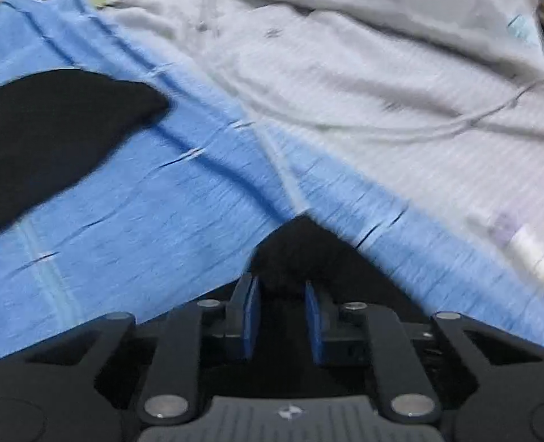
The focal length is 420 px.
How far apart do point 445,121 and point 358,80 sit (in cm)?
6.0

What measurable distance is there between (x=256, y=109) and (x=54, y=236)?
13.6 centimetres

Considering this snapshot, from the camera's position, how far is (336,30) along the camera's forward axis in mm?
299

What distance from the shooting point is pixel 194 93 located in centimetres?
26.5

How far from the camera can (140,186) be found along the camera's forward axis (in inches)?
8.55

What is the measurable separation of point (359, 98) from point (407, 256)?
0.125 metres

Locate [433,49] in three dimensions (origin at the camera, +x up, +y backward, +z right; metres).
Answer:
(0.122, -0.272, 0.116)

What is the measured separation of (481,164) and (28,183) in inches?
10.36

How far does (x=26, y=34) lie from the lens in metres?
0.396

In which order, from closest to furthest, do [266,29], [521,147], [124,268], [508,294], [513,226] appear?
1. [508,294]
2. [513,226]
3. [124,268]
4. [521,147]
5. [266,29]

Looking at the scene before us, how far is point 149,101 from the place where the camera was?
0.258m

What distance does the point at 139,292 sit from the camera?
6.80 inches

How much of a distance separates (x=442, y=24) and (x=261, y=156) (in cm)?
16.5

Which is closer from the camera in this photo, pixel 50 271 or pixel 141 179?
pixel 50 271

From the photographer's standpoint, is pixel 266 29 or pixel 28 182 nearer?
pixel 28 182

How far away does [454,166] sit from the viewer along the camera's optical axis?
0.203m

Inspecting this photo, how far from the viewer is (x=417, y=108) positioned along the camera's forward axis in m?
0.235

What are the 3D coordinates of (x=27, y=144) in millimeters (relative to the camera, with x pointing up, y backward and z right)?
(48, -256, -170)

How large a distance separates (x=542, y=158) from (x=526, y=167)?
0.015m

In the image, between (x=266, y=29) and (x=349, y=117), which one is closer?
(x=349, y=117)

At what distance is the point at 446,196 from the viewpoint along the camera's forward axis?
0.186 metres

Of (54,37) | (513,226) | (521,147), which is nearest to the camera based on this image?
(513,226)

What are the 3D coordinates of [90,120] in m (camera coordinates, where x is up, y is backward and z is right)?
(0.064, -0.257, -0.120)
